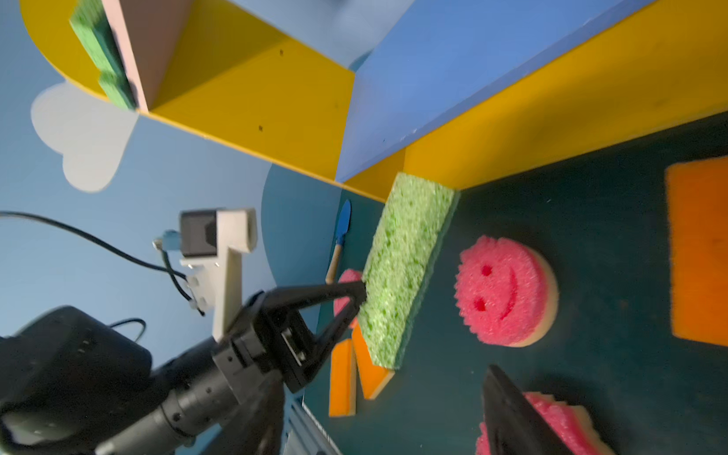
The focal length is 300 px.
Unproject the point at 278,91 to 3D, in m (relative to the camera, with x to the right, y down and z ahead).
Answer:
(-0.132, -0.199, 0.457)

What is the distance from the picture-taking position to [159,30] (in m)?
0.32

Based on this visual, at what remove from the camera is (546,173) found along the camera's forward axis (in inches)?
12.48

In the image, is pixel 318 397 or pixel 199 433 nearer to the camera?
pixel 199 433

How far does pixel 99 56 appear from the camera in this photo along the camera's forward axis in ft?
0.89

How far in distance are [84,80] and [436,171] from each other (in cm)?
46.2

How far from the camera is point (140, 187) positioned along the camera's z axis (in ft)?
2.29

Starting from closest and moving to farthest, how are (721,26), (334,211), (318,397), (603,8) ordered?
1. (603,8)
2. (721,26)
3. (318,397)
4. (334,211)

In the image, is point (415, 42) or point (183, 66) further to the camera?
point (183, 66)

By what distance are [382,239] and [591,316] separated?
0.644 feet

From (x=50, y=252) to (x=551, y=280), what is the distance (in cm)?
87.3

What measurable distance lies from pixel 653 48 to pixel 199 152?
0.84 metres

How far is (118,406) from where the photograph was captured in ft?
0.62

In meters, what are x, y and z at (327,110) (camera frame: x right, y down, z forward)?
(-0.061, -0.186, 0.497)

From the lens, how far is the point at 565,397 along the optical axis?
0.26 metres

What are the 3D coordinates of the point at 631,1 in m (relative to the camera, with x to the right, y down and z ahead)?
(0.147, -0.116, 0.151)

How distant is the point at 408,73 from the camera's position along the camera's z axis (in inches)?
13.86

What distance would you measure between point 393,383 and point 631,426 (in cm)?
30.7

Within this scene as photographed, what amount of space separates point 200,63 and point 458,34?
34.1 cm

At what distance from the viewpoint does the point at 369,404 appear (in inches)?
20.12

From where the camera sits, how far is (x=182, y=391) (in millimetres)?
210

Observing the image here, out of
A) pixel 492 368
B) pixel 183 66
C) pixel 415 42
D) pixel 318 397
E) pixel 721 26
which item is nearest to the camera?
pixel 492 368

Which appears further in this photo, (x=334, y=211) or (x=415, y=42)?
(x=334, y=211)
